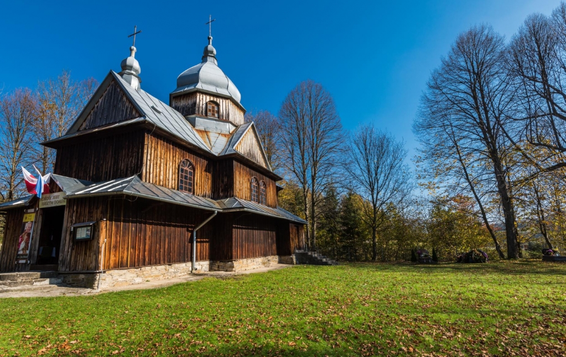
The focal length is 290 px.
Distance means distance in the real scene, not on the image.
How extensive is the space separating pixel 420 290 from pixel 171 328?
679 cm

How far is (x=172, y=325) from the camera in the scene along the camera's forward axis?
5.31 meters

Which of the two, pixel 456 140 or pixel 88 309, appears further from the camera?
pixel 456 140

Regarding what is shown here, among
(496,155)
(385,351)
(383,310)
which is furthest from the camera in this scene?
(496,155)

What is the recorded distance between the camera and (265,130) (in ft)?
95.6

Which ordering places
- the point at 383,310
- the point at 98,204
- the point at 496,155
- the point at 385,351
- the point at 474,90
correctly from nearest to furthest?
the point at 385,351, the point at 383,310, the point at 98,204, the point at 496,155, the point at 474,90

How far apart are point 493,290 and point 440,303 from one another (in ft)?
8.47

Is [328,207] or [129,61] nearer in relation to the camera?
[129,61]

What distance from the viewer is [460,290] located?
8.12 metres

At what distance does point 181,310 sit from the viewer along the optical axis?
634 cm

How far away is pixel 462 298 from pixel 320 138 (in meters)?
19.7

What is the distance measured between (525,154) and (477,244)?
479 inches

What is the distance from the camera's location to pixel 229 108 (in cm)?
2008

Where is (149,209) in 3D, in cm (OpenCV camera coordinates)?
(-515, 119, 1105)

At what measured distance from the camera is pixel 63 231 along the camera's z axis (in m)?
10.0

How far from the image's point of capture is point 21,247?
10867mm

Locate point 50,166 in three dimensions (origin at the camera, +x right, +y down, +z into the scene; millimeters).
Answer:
(-16298, -852, 20109)

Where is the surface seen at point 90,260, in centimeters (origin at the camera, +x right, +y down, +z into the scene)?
(-634, 272, 947)

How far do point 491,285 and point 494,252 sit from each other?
15.8 meters

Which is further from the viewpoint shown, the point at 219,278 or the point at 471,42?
the point at 471,42

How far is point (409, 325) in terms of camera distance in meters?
5.25

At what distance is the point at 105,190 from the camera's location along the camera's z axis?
9539 millimetres

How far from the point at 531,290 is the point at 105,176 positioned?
50.4ft
